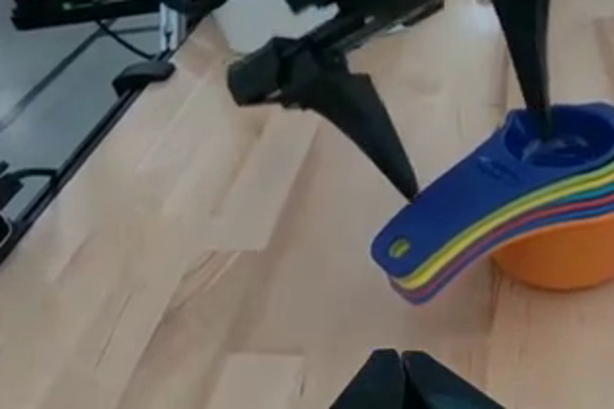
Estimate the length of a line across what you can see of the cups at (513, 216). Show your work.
Physical size ≈ 7.9 cm
Edges: (505, 120), (520, 281)
Size in the image = √((520 − 505)² + (281 − 120)²) = 162 px
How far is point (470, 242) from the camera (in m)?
0.269
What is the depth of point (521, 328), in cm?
30.7
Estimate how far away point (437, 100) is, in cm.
47.8
